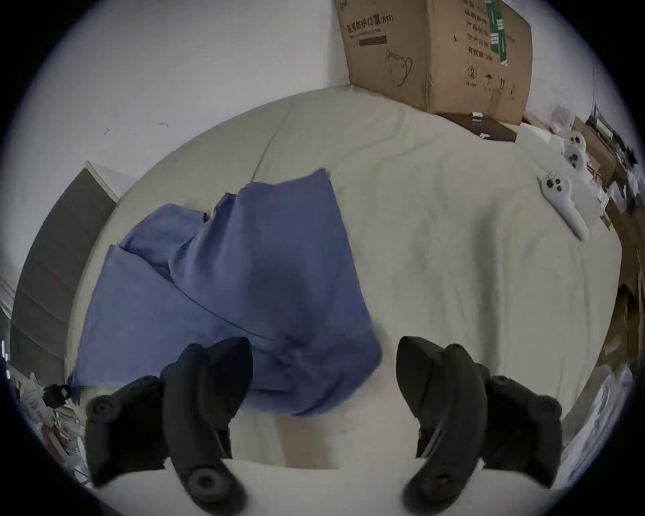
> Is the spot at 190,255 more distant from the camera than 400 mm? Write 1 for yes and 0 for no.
0
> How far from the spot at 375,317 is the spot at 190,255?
20.6 cm
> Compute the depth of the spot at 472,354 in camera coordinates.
10.0 cm
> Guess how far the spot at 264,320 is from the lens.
14.4 cm
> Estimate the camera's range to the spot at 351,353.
12.4 cm
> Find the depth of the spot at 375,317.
13.4 cm
